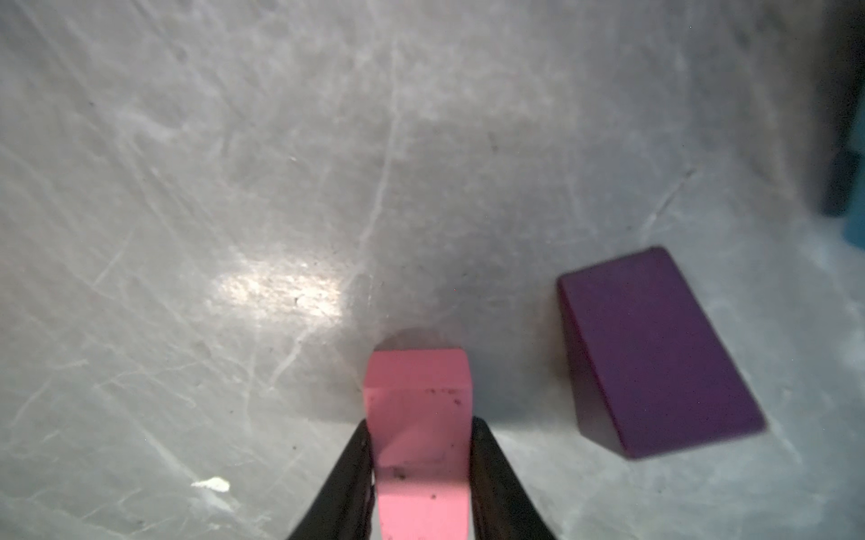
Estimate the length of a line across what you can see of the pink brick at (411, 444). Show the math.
True span ≈ 2.7 cm
Edge pixels: (372, 444), (469, 444)
Span in the image = 469 − 372 = 97 px
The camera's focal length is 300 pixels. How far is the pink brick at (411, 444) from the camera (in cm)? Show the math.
Distance = focal length × true span / span in the image = 300 × 2.7 / 97 = 8.4 cm
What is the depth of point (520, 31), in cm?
6.5
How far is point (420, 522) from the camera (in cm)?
9.1
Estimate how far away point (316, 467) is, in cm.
10.9
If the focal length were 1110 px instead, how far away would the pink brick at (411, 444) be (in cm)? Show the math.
Distance = focal length × true span / span in the image = 1110 × 2.7 / 97 = 30.9 cm
